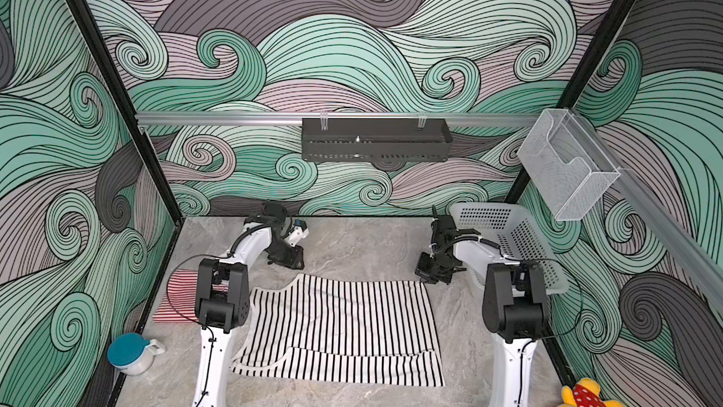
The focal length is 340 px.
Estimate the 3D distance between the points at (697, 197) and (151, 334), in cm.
125.4
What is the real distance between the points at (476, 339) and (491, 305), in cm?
37.0
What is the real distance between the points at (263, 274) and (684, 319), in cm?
97.3
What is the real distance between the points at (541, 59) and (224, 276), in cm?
93.6
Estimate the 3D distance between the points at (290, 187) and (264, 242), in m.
0.419
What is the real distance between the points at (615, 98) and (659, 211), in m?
0.304
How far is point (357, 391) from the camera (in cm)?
84.6
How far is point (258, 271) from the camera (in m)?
1.081
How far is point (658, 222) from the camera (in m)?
0.667
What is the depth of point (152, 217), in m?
1.114
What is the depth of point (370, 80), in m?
0.904
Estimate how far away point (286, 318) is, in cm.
97.8
